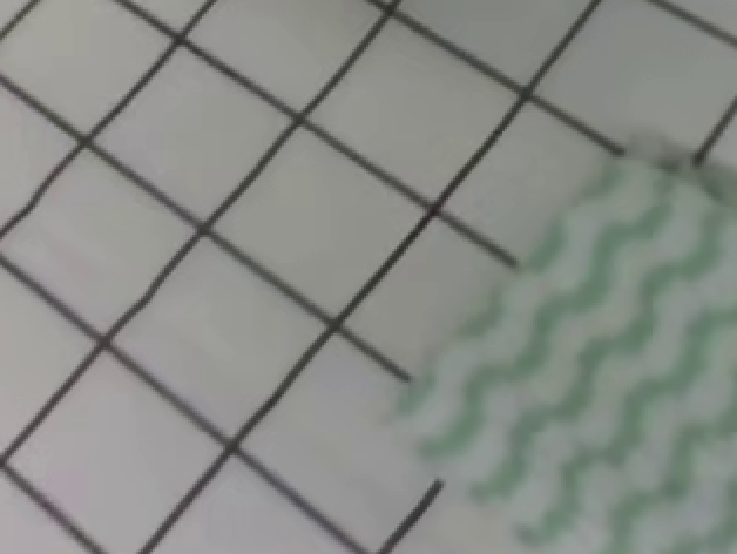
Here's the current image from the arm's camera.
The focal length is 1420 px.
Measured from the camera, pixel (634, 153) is thirty-four centimetres away.
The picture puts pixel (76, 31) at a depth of forty centimetres.
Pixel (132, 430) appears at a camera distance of thirty-five centimetres.
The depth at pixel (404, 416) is thirty-three centimetres.
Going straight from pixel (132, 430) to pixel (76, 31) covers twelve centimetres.
